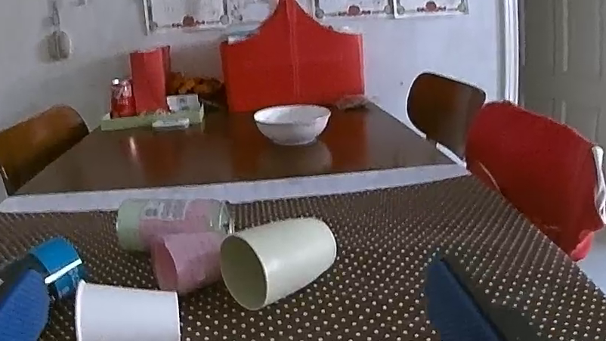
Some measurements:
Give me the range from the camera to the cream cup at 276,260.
41.9 centimeters.
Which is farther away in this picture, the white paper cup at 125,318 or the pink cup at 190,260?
The pink cup.
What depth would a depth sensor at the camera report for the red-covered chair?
68.0 centimeters.
